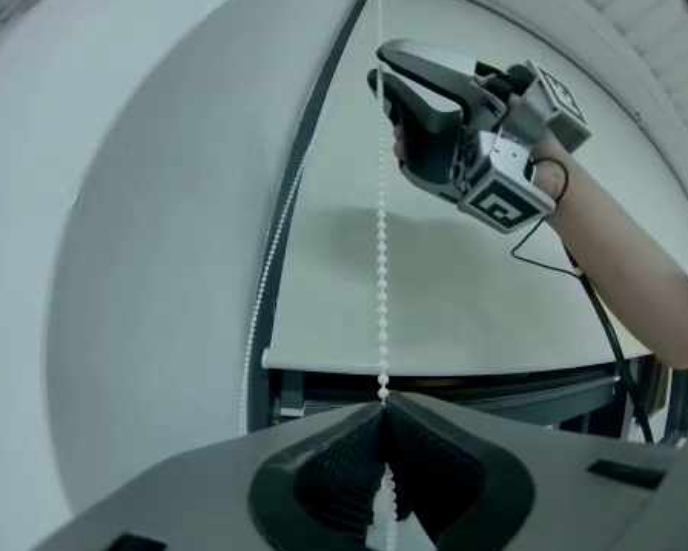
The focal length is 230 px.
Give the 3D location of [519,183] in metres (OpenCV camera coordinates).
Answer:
(0.124, -0.070, 0.133)

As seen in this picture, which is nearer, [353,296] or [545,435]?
[545,435]

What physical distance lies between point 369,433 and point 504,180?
0.587ft

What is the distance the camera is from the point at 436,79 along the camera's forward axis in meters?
0.14

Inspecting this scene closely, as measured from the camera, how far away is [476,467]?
1.72 inches

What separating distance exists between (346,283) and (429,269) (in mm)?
98

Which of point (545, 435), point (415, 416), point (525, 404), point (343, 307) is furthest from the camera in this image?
point (525, 404)

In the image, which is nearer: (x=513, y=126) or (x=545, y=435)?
(x=545, y=435)

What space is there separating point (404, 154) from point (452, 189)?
52 mm

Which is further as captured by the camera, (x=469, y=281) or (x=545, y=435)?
(x=469, y=281)

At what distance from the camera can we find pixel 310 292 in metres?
0.25

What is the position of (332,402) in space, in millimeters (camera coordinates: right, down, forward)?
(-20, 176, 295)

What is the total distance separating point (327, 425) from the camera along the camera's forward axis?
75 mm

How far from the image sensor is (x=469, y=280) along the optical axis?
0.844 feet

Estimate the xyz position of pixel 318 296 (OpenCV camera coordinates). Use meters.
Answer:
(-0.027, 0.023, 0.247)

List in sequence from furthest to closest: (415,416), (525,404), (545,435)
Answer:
(525,404) > (415,416) > (545,435)

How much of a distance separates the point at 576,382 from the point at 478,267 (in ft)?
1.56

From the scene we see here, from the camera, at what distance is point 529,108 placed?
119 millimetres

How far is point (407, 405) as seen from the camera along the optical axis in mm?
85

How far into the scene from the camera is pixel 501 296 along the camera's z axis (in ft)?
0.84

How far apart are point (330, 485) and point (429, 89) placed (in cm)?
24.9

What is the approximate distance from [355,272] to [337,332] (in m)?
0.07

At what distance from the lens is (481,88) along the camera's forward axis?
5.23 inches
